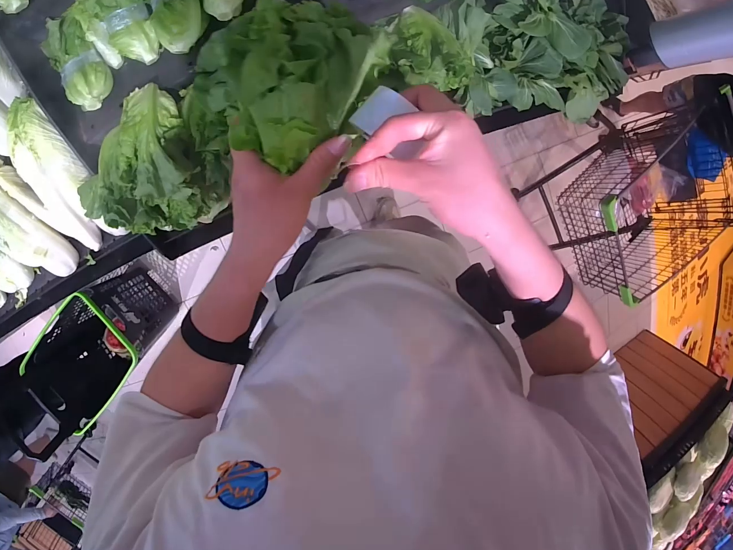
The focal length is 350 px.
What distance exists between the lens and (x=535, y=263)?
0.789 ft

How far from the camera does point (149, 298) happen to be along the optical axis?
4.263ft

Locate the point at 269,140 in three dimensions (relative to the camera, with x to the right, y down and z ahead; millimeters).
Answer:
(-74, -105, 248)

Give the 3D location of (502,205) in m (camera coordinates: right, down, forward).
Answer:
(0.095, -0.047, 0.224)

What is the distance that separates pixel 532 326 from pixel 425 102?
0.21 m

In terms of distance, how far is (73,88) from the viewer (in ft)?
1.10

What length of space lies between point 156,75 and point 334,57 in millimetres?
402

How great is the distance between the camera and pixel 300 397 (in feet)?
0.87

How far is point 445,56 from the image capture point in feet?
1.39

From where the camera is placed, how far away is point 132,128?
0.37 metres

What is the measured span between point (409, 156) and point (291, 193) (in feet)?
0.33

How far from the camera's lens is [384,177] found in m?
0.25

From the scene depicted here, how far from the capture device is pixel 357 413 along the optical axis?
0.795 feet

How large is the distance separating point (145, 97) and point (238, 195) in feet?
0.99

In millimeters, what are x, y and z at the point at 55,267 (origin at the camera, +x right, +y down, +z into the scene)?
(-693, -12, 549)

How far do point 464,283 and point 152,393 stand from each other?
0.34 m

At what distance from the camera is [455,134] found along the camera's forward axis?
215 mm

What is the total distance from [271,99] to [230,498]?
270 millimetres
